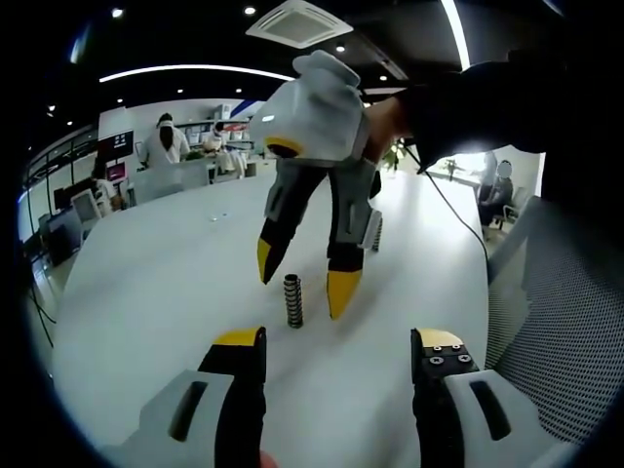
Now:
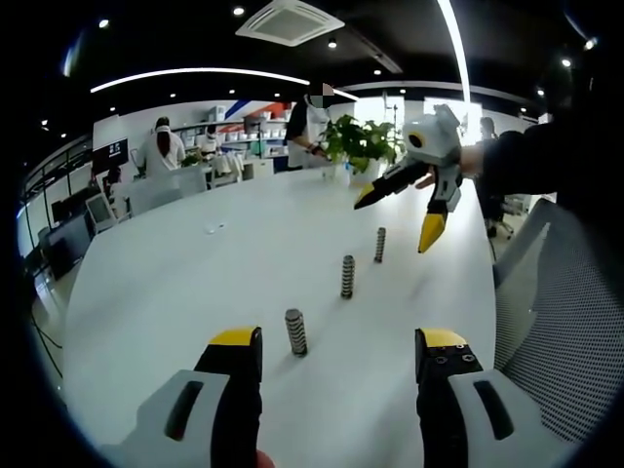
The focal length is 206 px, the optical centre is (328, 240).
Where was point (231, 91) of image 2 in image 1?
[238, 90]
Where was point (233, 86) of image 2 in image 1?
[240, 85]
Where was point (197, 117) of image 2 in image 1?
[203, 114]
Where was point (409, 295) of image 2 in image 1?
[404, 283]
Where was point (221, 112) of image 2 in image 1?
[227, 111]
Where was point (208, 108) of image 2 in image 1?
[214, 106]
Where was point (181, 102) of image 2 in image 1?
[188, 98]
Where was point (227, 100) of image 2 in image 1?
[234, 99]
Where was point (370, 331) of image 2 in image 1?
[364, 312]
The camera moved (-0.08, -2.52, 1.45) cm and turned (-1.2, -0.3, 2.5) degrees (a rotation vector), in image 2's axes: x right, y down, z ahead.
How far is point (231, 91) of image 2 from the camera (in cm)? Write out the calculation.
Match in image 1: (238, 90)
Lens distortion: too large to triangulate
Depth ≈ 297.0 cm
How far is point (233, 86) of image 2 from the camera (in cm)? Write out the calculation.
Match in image 1: (240, 85)
Lens distortion: too large to triangulate
Depth ≈ 294.0 cm
